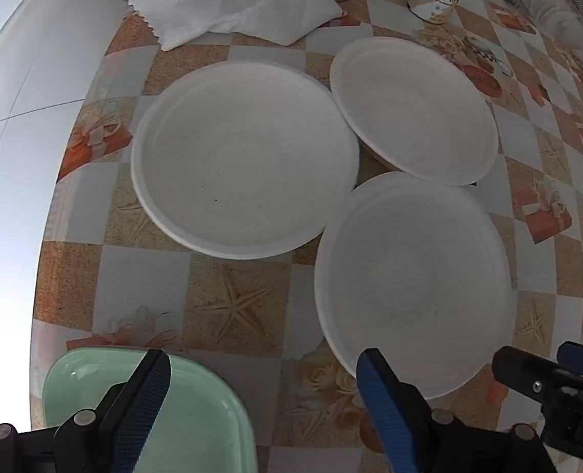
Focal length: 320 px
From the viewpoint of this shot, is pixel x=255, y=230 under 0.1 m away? No.
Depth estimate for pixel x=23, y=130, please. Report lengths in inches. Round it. 30 in.
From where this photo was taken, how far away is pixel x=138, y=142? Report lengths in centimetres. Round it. 17 cm.
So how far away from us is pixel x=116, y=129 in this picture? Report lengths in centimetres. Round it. 20 cm.
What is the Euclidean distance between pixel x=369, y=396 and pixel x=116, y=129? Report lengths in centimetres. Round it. 24 cm.
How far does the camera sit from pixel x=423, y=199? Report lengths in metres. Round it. 0.18 m.
